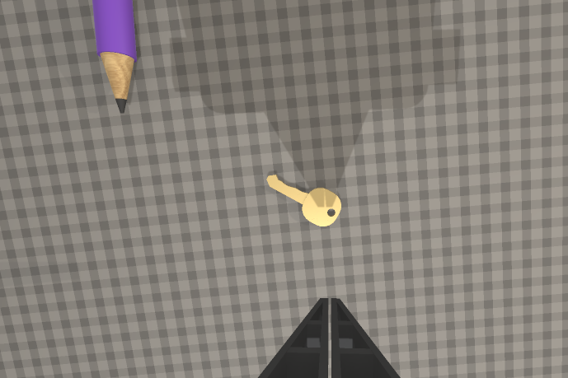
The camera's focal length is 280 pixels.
In gripper coordinates, the offset from the fingertips to the key is 0.4 inches left, 1.2 inches up and 1.8 inches forward.
To line the gripper up with the spot at pixel (222, 255), it should move 2.2 inches left and 0.0 inches up.
To line up with the spot at pixel (7, 104), the gripper must shift left.
Depth-wise, along the approach, the spot at pixel (7, 104) lies in front of the fingers by 1.8 inches.
The forward distance from the fingertips along the tool axis to the spot at pixel (222, 255) is 1.9 inches.
Measured against the claw, the spot at pixel (420, 305) lies right.
The remaining forward travel before the fingers are even with the spot at pixel (420, 305) is 2.0 inches.
